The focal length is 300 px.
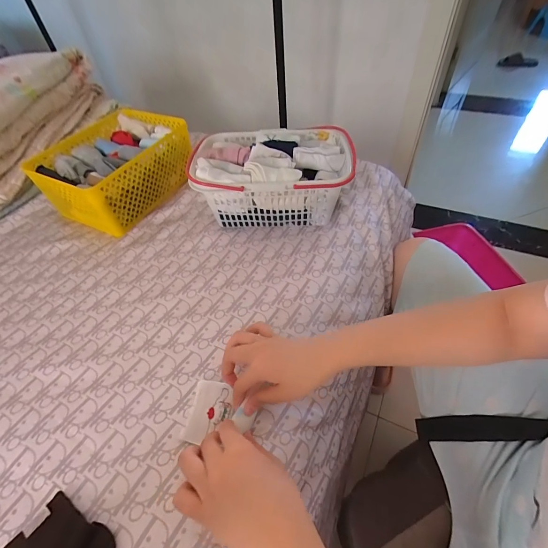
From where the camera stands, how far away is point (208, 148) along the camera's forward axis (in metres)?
0.55

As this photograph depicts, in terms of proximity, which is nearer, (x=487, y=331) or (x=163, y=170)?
(x=487, y=331)

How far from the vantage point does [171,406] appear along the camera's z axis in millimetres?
388

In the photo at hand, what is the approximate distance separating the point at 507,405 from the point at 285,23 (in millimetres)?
878

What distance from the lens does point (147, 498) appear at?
32.5 cm

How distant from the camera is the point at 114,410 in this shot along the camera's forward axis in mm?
385

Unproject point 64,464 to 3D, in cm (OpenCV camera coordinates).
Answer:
(-24.1, 21.8, 34.9)

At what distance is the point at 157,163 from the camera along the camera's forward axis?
60.6 centimetres

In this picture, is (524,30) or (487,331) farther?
(524,30)

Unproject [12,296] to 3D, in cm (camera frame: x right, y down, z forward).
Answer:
(-44.0, 3.7, 51.2)

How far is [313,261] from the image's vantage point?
519mm

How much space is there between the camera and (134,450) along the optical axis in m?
0.35

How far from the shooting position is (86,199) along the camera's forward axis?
1.727 feet

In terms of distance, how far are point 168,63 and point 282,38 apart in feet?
2.54

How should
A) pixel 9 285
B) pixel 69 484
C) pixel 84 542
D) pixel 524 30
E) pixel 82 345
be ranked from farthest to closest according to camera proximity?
pixel 524 30 > pixel 9 285 > pixel 82 345 > pixel 69 484 > pixel 84 542

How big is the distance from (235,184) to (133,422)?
36.1 centimetres

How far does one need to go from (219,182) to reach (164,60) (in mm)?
1159

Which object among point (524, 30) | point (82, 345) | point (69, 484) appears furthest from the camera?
point (524, 30)

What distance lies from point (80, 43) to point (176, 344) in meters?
1.55

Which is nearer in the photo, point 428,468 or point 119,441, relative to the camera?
point 119,441

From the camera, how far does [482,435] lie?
38.4 centimetres

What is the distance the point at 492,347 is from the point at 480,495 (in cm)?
18.0

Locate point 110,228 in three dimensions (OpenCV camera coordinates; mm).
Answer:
(-315, -88, 584)
